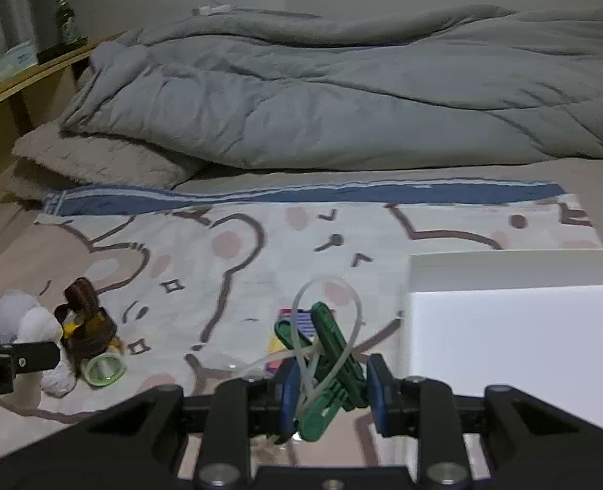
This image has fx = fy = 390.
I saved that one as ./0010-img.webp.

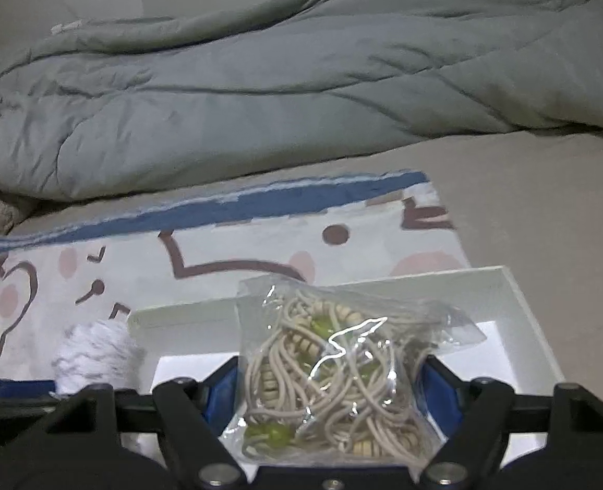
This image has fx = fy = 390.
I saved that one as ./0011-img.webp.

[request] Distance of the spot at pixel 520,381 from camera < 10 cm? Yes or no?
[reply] no
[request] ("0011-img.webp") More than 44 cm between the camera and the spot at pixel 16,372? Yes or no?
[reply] no
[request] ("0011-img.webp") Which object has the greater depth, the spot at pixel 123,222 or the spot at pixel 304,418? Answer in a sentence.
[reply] Of the spot at pixel 123,222 and the spot at pixel 304,418, the more remote from the camera is the spot at pixel 123,222.
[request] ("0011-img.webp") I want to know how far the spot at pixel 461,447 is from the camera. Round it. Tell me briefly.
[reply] The spot at pixel 461,447 sits 6 cm from the camera.
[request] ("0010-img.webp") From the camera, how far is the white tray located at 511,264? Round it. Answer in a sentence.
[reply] The distance between the lens and the white tray located at 511,264 is 37 cm.
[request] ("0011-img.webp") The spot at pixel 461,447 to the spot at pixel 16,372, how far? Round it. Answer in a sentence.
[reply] The Euclidean distance from the spot at pixel 461,447 to the spot at pixel 16,372 measures 40 cm.
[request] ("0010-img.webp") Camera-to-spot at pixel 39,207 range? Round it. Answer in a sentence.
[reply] The estimated depth of the spot at pixel 39,207 from the camera is 77 cm.
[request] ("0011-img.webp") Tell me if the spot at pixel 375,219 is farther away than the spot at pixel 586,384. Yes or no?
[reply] yes
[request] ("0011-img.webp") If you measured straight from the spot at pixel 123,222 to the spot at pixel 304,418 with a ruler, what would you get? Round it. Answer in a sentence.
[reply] The spot at pixel 123,222 and the spot at pixel 304,418 sit about 41 cm from each other.
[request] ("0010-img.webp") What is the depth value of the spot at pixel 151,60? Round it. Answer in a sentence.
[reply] Seen from the camera, the spot at pixel 151,60 lies at a depth of 72 cm.
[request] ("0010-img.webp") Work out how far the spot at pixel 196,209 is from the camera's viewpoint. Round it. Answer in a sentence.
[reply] Measured from the camera, the spot at pixel 196,209 is 59 cm away.
